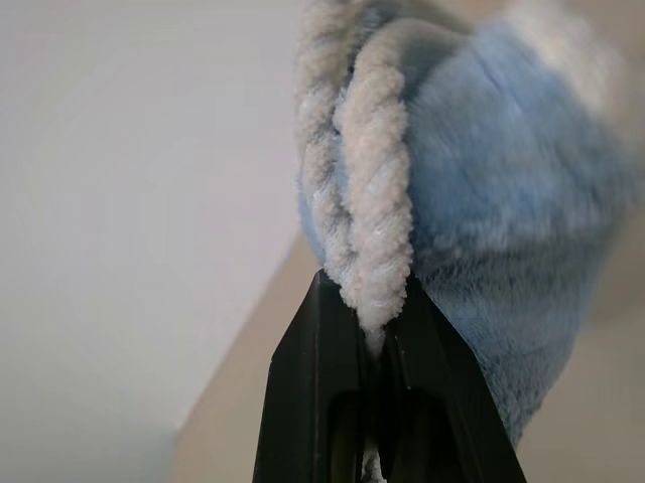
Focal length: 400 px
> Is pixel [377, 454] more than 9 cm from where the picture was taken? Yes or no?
No.
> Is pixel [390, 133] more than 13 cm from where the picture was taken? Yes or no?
No.
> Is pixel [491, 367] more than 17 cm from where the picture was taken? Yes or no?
No.
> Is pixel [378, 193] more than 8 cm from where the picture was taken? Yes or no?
No.
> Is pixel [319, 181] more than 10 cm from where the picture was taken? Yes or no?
No.
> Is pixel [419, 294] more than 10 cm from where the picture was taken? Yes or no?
No.
